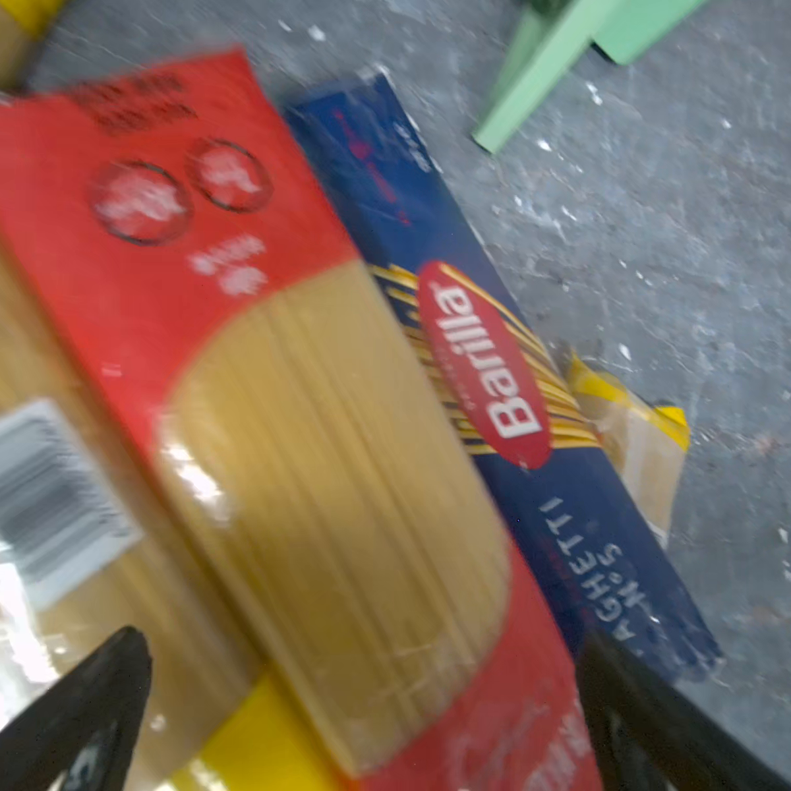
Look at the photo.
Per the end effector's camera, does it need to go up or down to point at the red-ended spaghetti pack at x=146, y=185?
up
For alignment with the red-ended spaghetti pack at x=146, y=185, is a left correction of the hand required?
yes
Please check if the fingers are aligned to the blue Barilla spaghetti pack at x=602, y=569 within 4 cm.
no
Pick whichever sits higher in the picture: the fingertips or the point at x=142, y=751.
the fingertips
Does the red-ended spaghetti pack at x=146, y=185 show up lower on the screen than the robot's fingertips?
no
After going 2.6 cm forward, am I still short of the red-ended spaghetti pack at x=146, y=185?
yes
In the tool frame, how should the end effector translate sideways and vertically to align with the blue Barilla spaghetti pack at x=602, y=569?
8.6 cm to the right; 4.0 cm down
